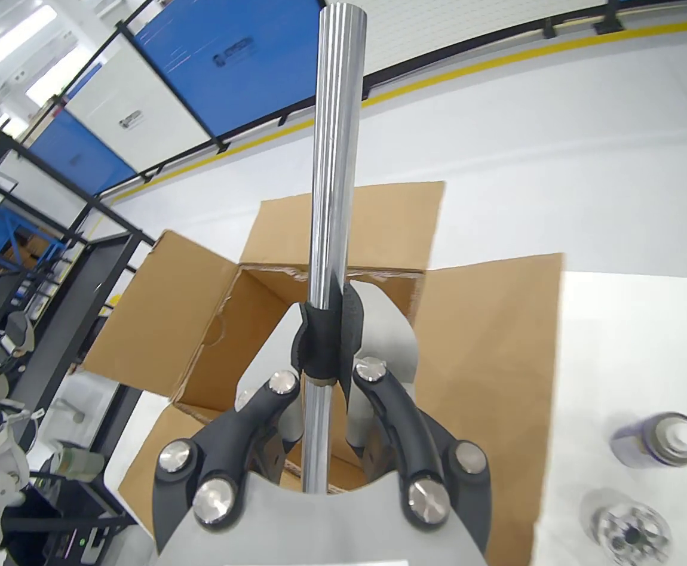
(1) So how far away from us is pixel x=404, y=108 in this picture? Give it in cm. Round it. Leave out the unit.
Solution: 186
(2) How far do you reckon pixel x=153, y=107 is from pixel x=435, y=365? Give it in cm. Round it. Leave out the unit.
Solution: 328
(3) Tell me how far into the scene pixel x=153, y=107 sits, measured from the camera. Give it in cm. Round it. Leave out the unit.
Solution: 248
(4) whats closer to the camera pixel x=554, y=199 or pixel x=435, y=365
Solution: pixel x=435, y=365
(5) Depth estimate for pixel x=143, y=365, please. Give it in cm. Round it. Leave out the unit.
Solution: 38
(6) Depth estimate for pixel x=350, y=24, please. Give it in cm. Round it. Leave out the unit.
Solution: 9
